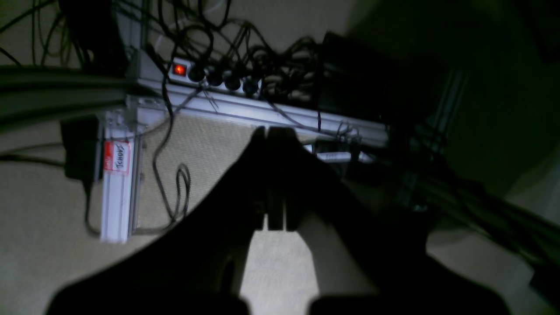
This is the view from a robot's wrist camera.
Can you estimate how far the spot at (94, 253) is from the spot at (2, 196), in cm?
13.8 cm
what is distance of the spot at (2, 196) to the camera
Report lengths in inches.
12.3 in
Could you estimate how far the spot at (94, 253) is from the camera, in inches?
13.9 in
